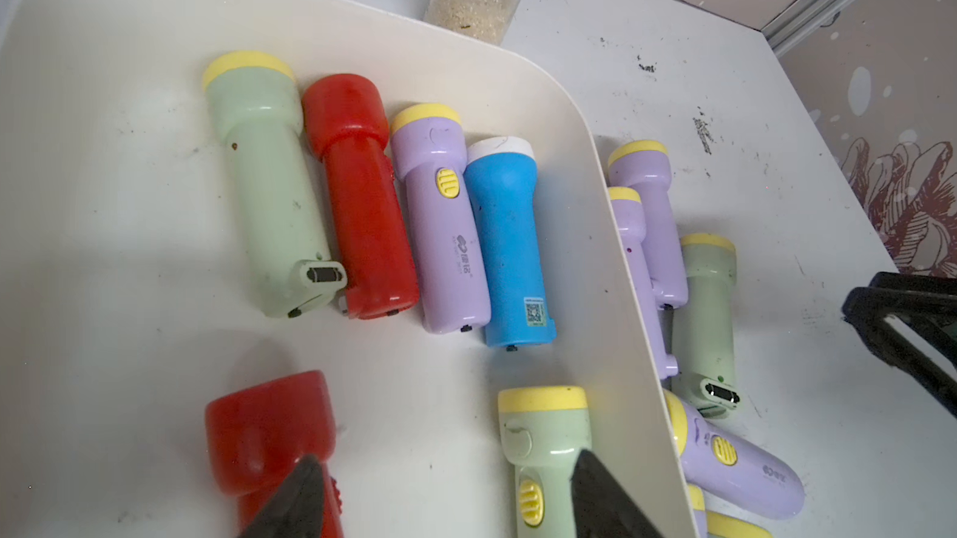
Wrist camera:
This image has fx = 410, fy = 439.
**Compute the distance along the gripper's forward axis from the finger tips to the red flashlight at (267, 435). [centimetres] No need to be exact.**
About 4 cm, forward only.

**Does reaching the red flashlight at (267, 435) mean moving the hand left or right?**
My answer: left.

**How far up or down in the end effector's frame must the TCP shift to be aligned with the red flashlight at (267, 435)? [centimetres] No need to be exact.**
Move 4 cm down.

